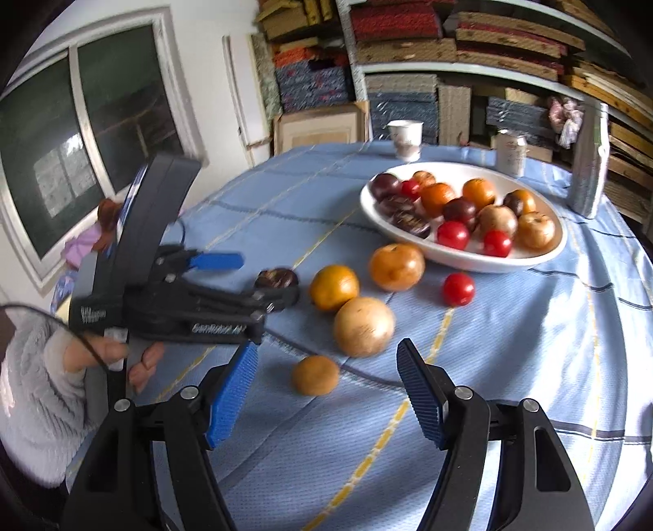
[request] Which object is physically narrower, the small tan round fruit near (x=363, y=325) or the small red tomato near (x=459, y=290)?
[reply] The small red tomato.
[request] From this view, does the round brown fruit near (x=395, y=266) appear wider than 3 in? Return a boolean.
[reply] False
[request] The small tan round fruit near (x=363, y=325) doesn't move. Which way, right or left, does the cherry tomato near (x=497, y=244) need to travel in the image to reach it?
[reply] Left.
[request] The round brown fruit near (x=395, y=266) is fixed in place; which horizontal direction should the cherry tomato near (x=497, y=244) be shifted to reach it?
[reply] Left.
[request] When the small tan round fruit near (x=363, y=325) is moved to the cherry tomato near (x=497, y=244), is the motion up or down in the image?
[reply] Up.
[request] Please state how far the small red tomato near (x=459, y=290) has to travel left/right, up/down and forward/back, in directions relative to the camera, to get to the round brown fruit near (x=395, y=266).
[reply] Left by 2.0 in, then up by 0.7 in, then forward by 0.5 in.
